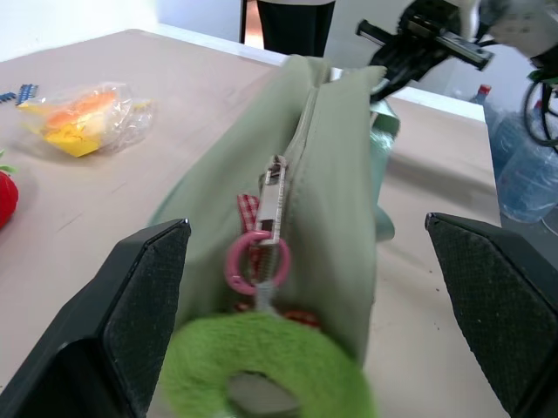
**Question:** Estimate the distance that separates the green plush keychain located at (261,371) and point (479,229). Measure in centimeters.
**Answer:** 7 cm

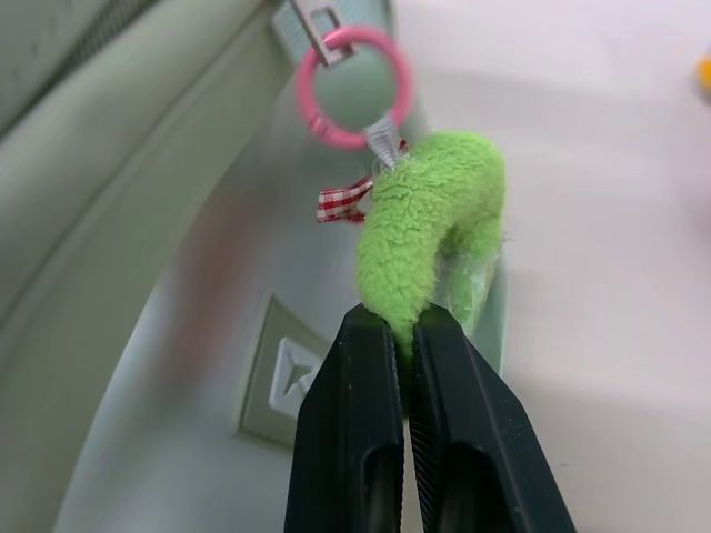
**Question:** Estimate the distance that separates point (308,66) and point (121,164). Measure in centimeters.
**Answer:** 5 cm

